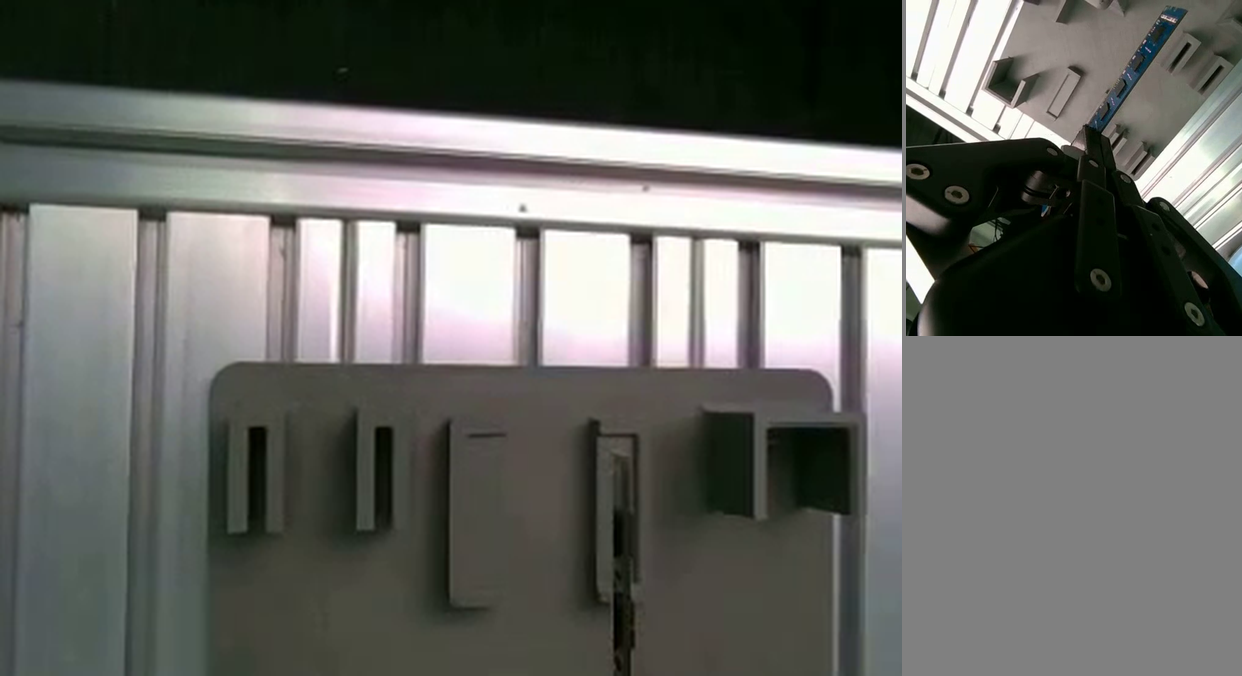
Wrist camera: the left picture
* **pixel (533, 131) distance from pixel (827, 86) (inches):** 39.2
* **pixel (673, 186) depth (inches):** 13.0
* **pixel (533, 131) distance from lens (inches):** 12.8
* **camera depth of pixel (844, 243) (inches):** 13.3
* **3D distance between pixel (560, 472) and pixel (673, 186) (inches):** 4.2
